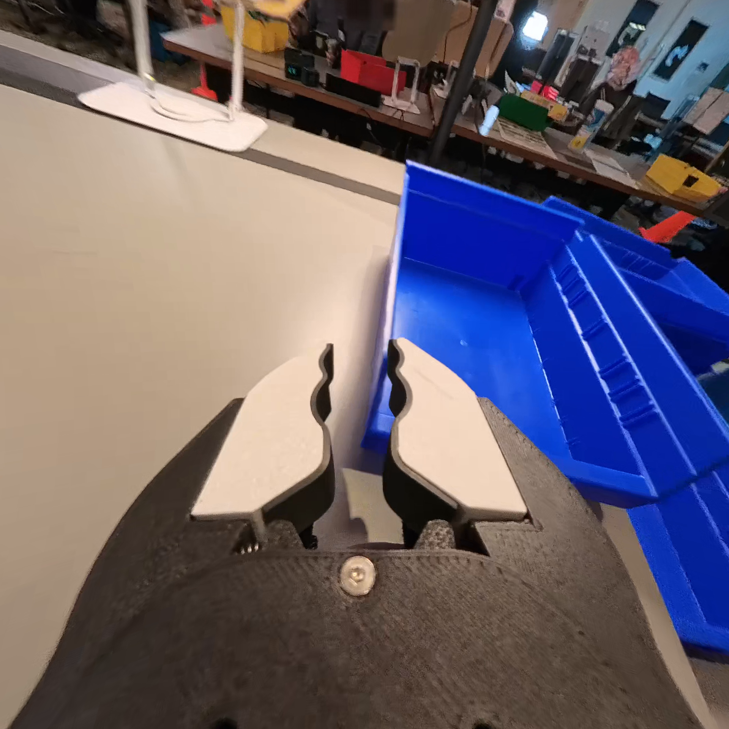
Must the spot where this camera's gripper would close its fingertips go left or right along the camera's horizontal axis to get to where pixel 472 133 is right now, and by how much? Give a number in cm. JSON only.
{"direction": "right", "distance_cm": 50.5}

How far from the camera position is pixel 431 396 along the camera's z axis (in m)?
0.095

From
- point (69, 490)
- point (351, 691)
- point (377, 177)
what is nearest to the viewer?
point (351, 691)

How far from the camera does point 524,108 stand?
5.531 ft

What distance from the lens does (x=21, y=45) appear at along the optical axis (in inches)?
19.53

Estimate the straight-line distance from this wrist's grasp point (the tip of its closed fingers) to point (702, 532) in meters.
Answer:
0.492

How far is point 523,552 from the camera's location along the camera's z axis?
57 millimetres

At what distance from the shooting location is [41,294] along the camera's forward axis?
241 mm

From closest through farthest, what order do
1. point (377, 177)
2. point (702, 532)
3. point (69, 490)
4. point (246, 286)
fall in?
point (69, 490) → point (246, 286) → point (702, 532) → point (377, 177)

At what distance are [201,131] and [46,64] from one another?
27.9 centimetres

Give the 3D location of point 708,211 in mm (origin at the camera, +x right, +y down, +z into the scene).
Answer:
(1439, -640, 1278)

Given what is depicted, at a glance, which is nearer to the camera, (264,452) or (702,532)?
(264,452)

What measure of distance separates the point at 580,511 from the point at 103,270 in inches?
14.24

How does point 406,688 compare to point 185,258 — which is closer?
point 406,688

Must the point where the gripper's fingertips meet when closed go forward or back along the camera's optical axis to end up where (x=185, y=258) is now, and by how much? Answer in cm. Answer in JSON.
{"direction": "forward", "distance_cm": 15.9}

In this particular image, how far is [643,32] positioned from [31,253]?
8.597 metres

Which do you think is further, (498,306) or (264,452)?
(498,306)

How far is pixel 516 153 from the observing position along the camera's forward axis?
146.9 centimetres

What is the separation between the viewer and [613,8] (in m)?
4.864

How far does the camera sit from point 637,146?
3908 mm

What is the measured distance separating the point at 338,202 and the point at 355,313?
229 millimetres

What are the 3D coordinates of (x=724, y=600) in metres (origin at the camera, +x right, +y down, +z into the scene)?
(0.379, 0.248, 0.322)

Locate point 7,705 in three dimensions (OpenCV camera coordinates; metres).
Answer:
(-0.146, 0.139, 0.125)

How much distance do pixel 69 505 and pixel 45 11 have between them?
531.4 cm

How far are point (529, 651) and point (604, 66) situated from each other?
4.461 m

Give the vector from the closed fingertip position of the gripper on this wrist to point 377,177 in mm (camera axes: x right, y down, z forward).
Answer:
(23, -318, 391)

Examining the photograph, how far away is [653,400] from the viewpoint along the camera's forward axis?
8.64 inches
